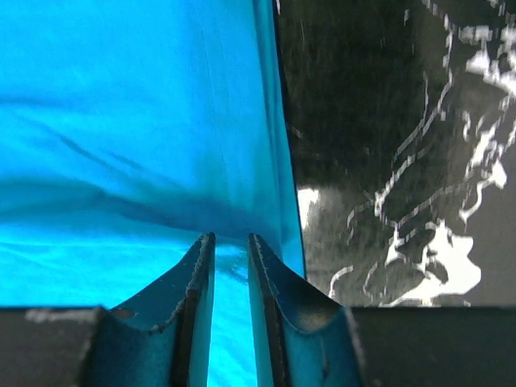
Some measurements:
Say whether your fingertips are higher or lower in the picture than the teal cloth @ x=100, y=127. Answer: lower
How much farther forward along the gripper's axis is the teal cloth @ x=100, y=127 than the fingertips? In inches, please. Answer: around 1.7 inches
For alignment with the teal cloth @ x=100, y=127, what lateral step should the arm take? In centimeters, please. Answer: left: 5.5 centimeters
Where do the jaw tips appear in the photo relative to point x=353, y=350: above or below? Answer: above
